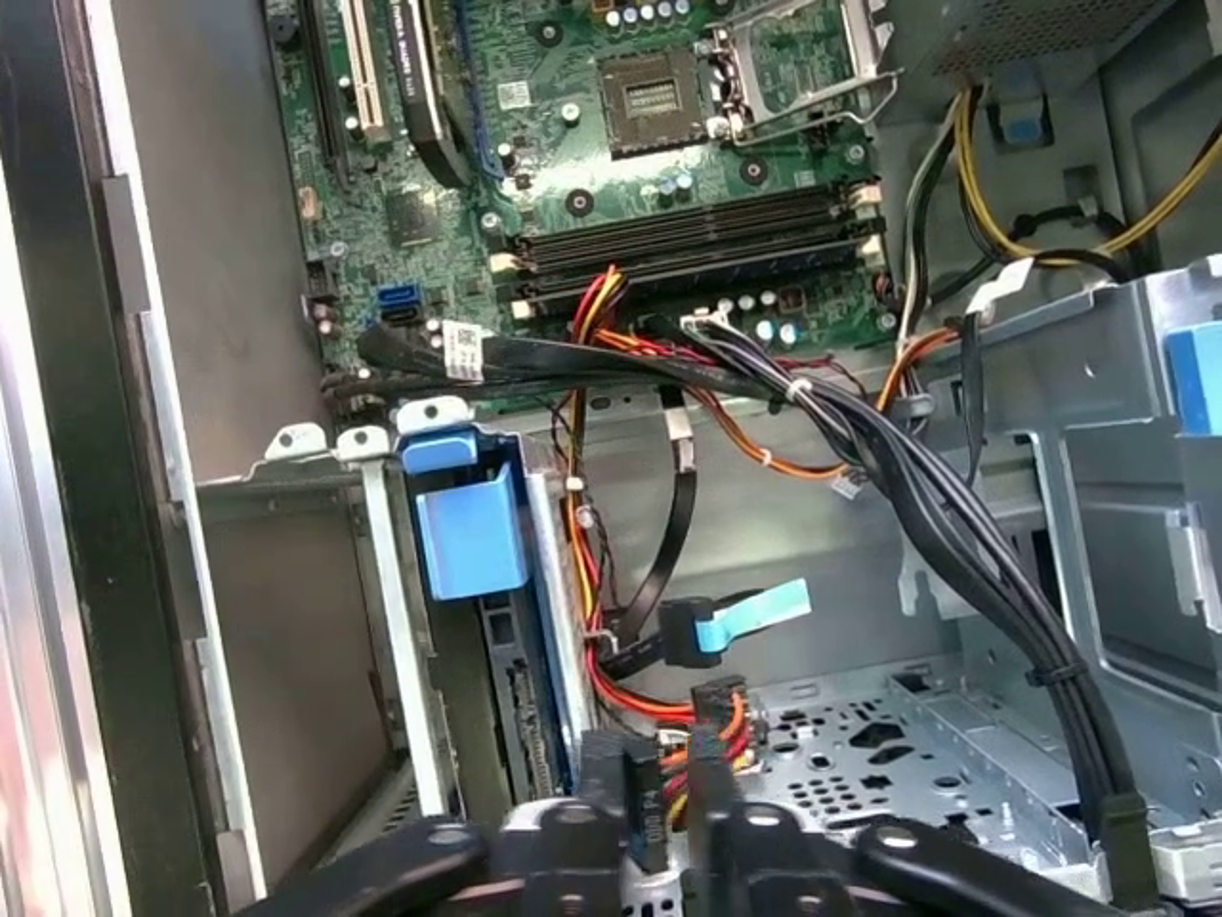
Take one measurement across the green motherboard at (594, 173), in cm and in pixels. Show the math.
True size ≈ 24.5 cm
Edges: (296, 185), (870, 162)
Size in pixels = √((870 − 296)² + (185 − 162)²) = 574 px
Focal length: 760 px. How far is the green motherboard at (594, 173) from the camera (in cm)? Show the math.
Depth = focal length × true size / size in pixels = 760 × 24.5 / 574 = 32.4 cm
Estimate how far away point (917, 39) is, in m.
0.274
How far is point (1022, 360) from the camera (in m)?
0.229
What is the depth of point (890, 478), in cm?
23.3
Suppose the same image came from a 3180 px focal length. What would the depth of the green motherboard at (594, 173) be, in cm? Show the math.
Depth = focal length × true size / size in pixels = 3180 × 24.5 / 574 = 135.7 cm
